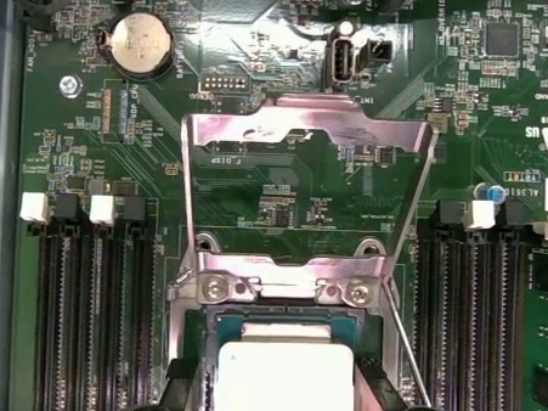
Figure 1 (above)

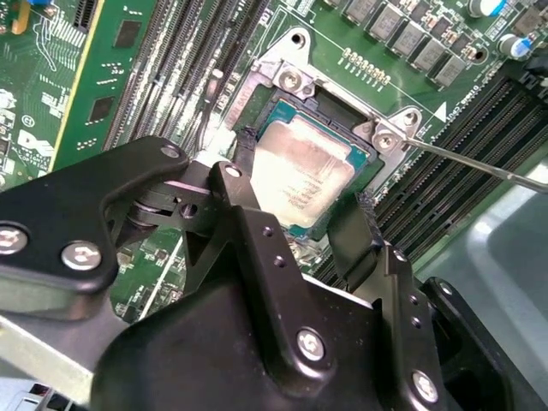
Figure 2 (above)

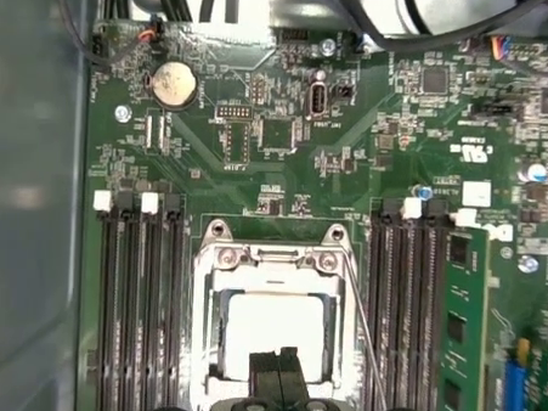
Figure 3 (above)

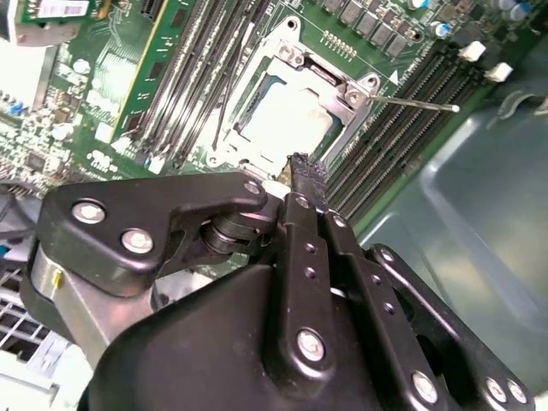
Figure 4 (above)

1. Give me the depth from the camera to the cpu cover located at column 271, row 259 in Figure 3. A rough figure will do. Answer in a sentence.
Measured from the camera, the cpu cover located at column 271, row 259 in Figure 3 is 222 millimeters away.
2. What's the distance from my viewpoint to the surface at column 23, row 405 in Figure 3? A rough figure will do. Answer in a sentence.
Seen from the camera, the surface at column 23, row 405 in Figure 3 lies at a depth of 173 millimeters.
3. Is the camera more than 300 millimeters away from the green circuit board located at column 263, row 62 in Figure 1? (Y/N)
N
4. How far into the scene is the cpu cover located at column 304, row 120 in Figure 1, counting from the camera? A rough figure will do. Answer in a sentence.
Relative to the camera, the cpu cover located at column 304, row 120 in Figure 1 sits at a depth of 160 millimeters.
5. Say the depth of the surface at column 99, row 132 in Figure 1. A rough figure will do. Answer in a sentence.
Relative to the camera, the surface at column 99, row 132 in Figure 1 sits at a depth of 157 millimeters.
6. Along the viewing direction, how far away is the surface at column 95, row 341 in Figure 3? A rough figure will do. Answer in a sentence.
The surface at column 95, row 341 in Figure 3 sits 223 millimeters from the camera.
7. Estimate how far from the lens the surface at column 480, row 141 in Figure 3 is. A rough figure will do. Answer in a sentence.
From the lens, the surface at column 480, row 141 in Figure 3 is about 233 millimeters away.
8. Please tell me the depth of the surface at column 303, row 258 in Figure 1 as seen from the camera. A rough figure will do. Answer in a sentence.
The depth at the surface at column 303, row 258 in Figure 1 is 162 millimeters.
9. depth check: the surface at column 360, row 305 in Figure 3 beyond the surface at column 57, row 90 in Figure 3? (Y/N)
Y
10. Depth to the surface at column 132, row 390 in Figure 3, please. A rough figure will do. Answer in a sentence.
From the look of it, the surface at column 132, row 390 in Figure 3 is 223 millimeters from the camera.
